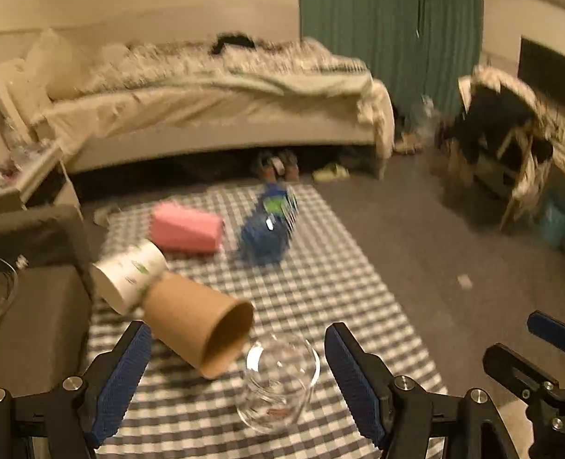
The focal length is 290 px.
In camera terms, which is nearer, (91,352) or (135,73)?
(91,352)

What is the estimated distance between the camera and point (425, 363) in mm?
293

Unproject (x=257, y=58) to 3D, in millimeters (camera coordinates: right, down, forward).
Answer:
(-110, -1026, 1486)

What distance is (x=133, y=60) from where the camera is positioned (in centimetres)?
125.7

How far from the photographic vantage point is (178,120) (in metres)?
1.253

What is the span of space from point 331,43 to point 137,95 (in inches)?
93.34

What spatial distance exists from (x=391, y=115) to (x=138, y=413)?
5.835 ft

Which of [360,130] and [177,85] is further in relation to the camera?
[360,130]

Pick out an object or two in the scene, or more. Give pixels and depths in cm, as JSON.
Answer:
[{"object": "brown paper cup", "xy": [201, 328], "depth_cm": 22.5}, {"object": "white cup", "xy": [130, 275], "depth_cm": 29.3}, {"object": "pink box", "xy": [187, 228], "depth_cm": 37.8}, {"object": "blue bottle", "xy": [269, 229], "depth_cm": 38.4}]

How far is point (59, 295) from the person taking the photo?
55.2 centimetres

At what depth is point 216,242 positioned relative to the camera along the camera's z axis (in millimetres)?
392

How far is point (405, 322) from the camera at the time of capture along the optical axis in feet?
1.115

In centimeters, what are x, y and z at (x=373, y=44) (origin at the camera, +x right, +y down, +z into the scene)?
(114.0, -214.5, 270.2)

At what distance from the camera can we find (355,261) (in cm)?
42.3

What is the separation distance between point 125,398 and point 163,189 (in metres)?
1.598

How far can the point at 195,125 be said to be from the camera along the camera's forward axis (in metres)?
1.288

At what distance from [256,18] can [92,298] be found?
9.094 feet

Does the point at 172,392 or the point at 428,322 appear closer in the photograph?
the point at 172,392
